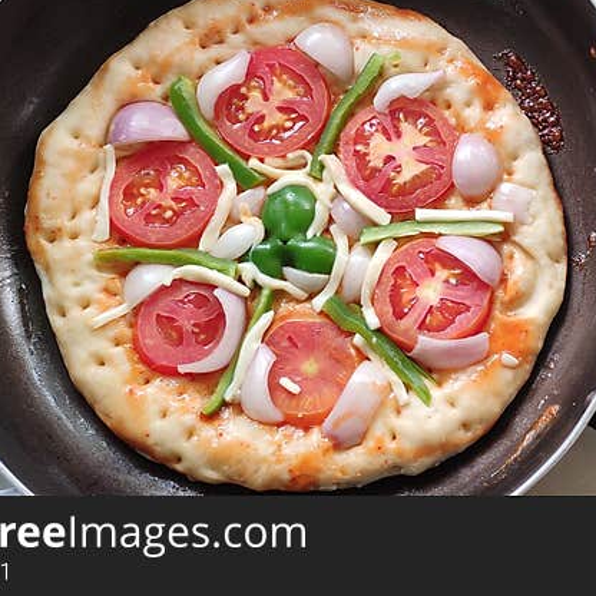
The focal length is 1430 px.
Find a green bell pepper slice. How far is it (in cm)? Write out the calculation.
Pixel: (427, 229)
Edges: (360, 232), (503, 227)
Apparent size = √((503 - 360)² + (232 - 227)²) = 143 px
Actual size ≈ 5.9 cm
Depth = focal length · actual size / apparent size = 1430 · 5.9 / 143 = 59.0 cm
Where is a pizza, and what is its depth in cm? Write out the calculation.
Pixel: (297, 239)
Edges: (30, 184), (559, 295)
Apparent size = √((559 - 30)² + (295 - 184)²) = 541 px
Actual size ≈ 22.3 cm
Depth = focal length · actual size / apparent size = 1430 · 22.3 / 541 = 58.9 cm
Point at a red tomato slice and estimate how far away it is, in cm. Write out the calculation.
Pixel: (400, 154)
Edges: (338, 155), (454, 152)
Apparent size = √((454 - 338)² + (155 - 152)²) = 116 px
Actual size ≈ 4.9 cm
Depth = focal length · actual size / apparent size = 1430 · 4.9 / 116 = 60.4 cm
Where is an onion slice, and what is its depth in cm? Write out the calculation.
Pixel: (357, 406)
Edges: (334, 444), (377, 366)
Apparent size = √((377 - 334)² + (444 - 366)²) = 89 px
Actual size ≈ 3.6 cm
Depth = focal length · actual size / apparent size = 1430 · 3.6 / 89 = 57.8 cm
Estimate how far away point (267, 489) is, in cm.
56.9
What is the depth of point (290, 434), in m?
0.576
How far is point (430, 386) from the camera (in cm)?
58.5
